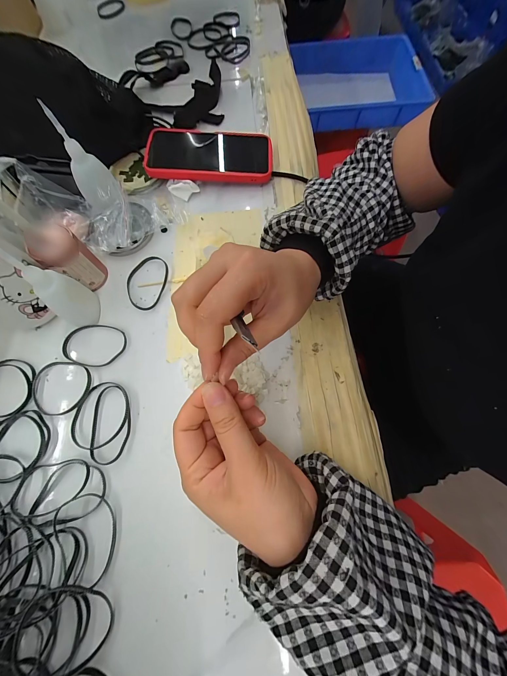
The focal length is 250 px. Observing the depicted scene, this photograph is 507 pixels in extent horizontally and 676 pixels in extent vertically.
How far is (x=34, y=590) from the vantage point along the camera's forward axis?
20.5 cm

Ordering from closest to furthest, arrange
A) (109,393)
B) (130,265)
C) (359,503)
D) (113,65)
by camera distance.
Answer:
1. (359,503)
2. (109,393)
3. (130,265)
4. (113,65)

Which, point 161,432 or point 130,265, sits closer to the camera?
point 161,432

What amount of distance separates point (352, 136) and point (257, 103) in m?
0.82

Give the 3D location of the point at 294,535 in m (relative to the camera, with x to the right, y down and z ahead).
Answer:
(0.024, 0.112, 0.145)

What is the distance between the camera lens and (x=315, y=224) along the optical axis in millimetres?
203

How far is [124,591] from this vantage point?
21.0cm

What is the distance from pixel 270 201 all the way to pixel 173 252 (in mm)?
148

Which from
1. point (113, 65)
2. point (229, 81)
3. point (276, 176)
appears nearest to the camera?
point (276, 176)

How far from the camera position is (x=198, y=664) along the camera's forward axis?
0.636ft

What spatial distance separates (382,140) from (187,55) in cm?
43.3

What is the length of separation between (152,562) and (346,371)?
0.805 feet

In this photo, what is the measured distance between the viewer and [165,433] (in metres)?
0.25

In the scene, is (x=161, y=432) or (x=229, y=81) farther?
(x=229, y=81)

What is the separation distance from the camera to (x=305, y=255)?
20.4 cm

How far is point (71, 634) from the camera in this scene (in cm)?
20.1

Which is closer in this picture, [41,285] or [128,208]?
[41,285]

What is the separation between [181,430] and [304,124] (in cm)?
45.7

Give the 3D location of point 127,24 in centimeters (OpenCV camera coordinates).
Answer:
(-26.8, -67.0, 54.2)

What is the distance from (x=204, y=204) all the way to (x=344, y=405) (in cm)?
31.0

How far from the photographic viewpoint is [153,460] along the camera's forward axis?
0.24 m

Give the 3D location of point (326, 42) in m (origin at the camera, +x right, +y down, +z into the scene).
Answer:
(0.265, -1.075, 0.925)

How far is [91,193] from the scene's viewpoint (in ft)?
1.01
